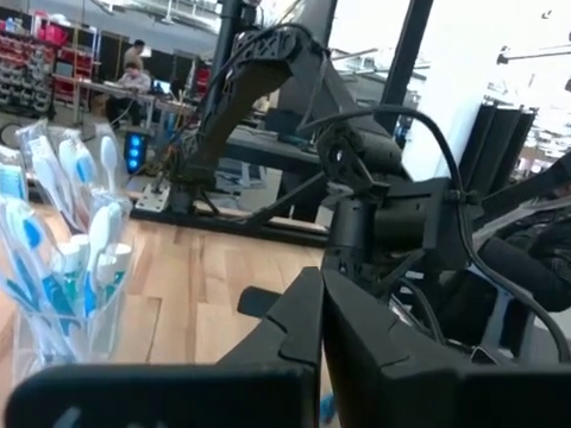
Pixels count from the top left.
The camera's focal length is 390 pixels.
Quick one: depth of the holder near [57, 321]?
approx. 11.8 inches

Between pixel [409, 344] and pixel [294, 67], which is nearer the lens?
pixel [409, 344]

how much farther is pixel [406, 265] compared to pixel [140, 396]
approx. 11.8 inches

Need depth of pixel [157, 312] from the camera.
approx. 18.9 inches

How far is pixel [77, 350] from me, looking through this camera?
approx. 12.6 inches

